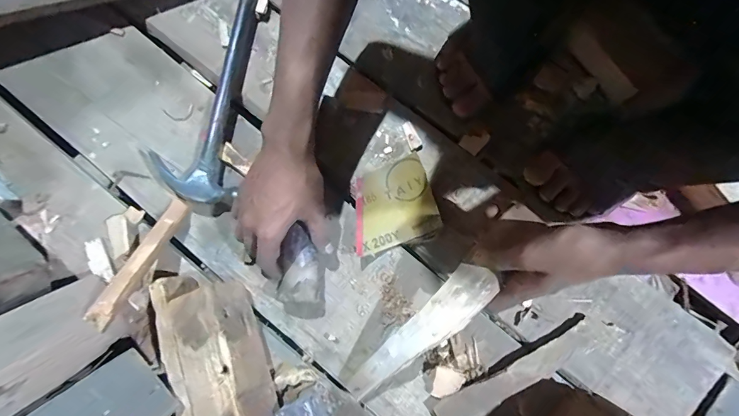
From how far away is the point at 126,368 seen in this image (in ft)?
1.276

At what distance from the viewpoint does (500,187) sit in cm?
49.6

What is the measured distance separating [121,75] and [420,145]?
1.435 feet

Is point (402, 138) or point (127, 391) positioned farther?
point (402, 138)

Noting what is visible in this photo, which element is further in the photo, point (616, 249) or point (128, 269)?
point (128, 269)

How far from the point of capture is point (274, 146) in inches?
15.33

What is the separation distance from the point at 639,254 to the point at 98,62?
700 mm

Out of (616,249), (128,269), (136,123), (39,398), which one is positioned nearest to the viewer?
(616,249)

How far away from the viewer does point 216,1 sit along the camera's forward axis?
55.4cm

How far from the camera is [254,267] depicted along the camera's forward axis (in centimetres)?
49.3

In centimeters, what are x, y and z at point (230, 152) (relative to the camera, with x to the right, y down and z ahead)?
(-18.3, -7.3, 50.7)

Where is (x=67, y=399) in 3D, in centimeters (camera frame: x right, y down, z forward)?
(-27.4, 17.4, 35.3)

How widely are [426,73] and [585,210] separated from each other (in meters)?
0.274

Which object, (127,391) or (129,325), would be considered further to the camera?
(129,325)

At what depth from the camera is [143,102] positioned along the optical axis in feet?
1.734

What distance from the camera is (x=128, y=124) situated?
0.523m

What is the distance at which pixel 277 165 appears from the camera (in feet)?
1.279

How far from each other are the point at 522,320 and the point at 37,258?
1.858ft

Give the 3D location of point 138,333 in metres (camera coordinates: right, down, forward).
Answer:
(-0.286, 0.155, 0.479)

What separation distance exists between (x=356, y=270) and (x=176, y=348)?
0.218 metres

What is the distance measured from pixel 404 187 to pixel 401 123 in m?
0.090

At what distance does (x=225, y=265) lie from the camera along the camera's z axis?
49.4cm

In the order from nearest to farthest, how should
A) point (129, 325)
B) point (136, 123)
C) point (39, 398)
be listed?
point (39, 398) < point (129, 325) < point (136, 123)
